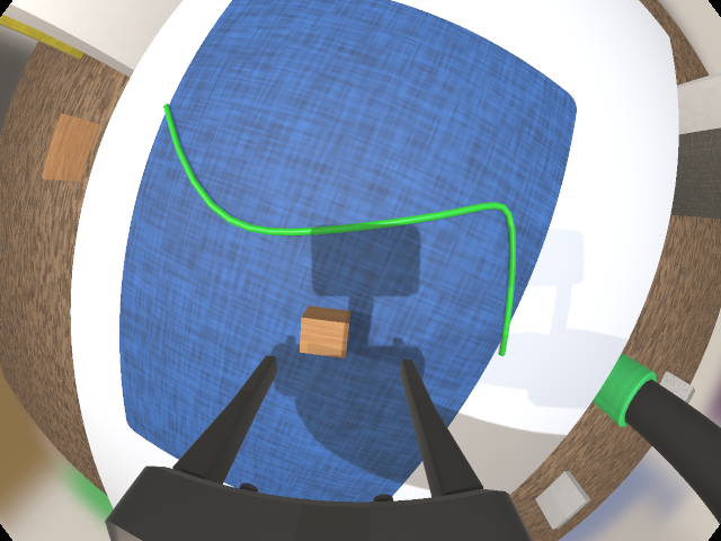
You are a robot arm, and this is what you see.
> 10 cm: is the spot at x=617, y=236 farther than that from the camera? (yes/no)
yes
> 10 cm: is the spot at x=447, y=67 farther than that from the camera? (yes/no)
yes
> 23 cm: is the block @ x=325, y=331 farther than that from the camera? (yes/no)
no
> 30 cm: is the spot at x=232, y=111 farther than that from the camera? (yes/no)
no
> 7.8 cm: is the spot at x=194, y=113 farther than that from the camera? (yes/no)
yes
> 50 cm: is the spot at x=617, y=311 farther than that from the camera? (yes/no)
no
